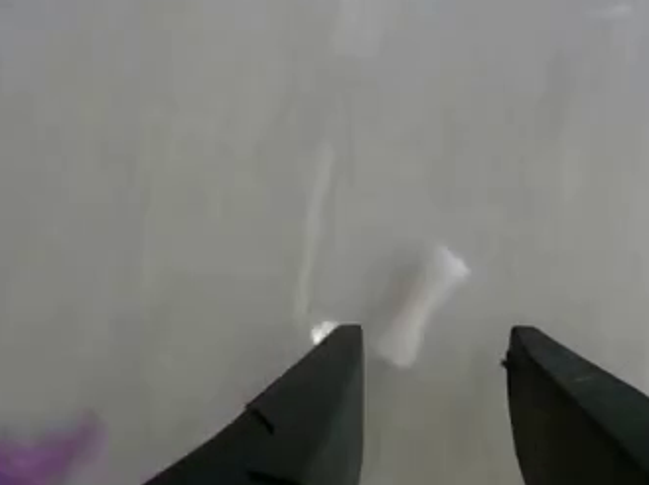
| lateral move to align with the purple trinket near (28, 452) (millimeters) | 79 to the left |
